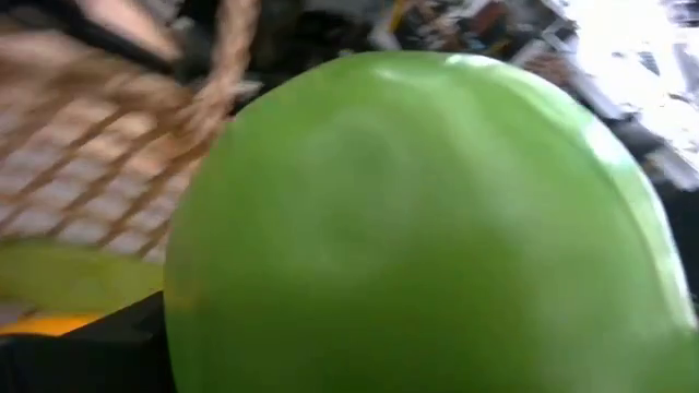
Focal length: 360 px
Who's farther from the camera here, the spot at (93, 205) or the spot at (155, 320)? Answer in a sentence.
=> Of the spot at (93, 205) and the spot at (155, 320), the one with the larger depth is the spot at (93, 205).
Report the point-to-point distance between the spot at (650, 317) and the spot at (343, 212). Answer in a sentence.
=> Between the spot at (650, 317) and the spot at (343, 212), the distance is 4.8 cm.
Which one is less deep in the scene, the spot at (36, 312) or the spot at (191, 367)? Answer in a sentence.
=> From the camera's viewpoint, the closer of the spot at (36, 312) and the spot at (191, 367) is the spot at (191, 367).
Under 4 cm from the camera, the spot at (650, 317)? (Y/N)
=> N
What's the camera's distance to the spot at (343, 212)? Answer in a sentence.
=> The camera sees the spot at (343, 212) at a depth of 5.5 cm.
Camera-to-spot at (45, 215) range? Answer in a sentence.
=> In camera coordinates, the spot at (45, 215) has a depth of 19.4 cm.
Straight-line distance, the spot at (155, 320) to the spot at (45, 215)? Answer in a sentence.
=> The segment joining the spot at (155, 320) and the spot at (45, 215) has a length of 18.8 cm.
